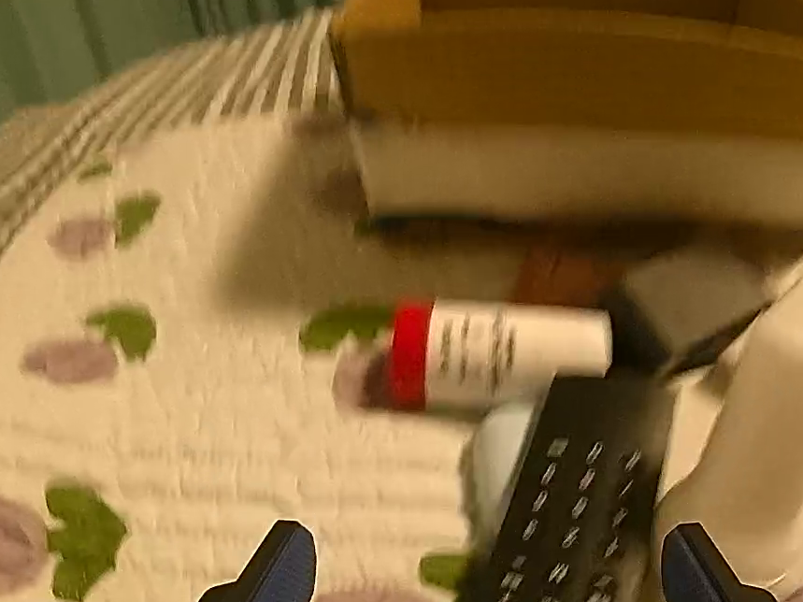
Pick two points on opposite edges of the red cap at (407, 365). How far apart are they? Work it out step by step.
Physical size ≈ 3.7 cm
Opposite edges: (404, 407), (412, 304)
Apparent size = sqrt((412 - 404)^2 + (407 - 304)^2) = 103 px
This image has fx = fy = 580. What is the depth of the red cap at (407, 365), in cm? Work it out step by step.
Distance = focal length * physical size / apparent size = 580 * 3.7 / 103 = 20.8 cm
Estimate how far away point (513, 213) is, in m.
0.23
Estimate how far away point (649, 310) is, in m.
0.20
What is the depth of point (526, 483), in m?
0.16
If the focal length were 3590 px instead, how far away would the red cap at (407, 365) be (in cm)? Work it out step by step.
Distance = focal length * physical size / apparent size = 3590 * 3.7 / 103 = 129.0 cm
